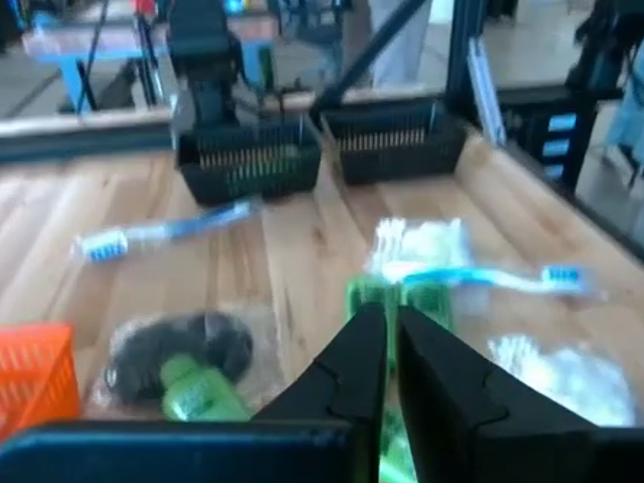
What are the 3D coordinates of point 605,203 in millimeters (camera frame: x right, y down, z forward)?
(1338, -178, 2139)

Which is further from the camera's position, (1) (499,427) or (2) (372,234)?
(2) (372,234)

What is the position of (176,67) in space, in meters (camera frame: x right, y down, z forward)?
(-0.183, -0.219, 0.607)

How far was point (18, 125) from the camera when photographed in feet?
2.381

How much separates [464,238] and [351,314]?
129mm

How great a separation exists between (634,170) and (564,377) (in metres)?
2.521

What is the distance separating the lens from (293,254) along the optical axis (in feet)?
1.414

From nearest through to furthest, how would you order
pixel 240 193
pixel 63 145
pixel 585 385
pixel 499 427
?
pixel 499 427, pixel 585 385, pixel 240 193, pixel 63 145

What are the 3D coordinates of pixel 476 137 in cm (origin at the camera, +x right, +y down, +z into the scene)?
(21.5, -14.5, 64.5)

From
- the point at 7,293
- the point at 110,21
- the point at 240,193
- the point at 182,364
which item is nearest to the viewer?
the point at 182,364

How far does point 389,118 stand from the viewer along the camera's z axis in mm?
614

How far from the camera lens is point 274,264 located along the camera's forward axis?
42.0cm

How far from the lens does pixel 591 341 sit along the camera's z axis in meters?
0.319

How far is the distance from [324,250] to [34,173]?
419 mm

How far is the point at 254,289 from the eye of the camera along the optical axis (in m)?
0.392

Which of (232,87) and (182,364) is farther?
(232,87)

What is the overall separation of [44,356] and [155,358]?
0.064 metres

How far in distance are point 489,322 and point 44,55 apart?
1653mm

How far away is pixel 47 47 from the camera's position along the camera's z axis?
58.87 inches

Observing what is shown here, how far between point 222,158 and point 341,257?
23.8 centimetres

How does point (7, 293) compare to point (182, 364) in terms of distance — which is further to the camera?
point (7, 293)

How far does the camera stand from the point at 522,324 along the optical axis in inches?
13.34

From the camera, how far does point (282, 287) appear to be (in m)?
0.391
